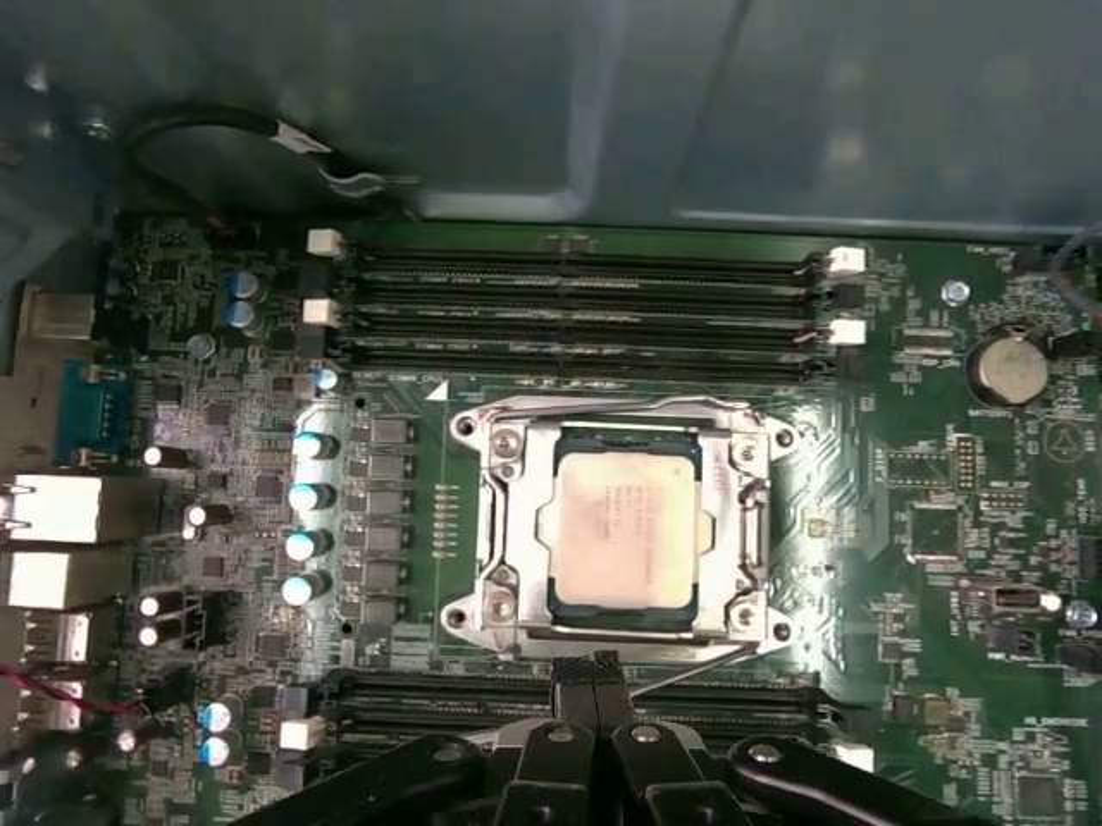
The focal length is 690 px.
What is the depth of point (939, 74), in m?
0.131
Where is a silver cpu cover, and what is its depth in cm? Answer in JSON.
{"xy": [648, 532], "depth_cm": 19.2}
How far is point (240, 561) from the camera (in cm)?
20.0
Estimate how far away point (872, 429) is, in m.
0.203
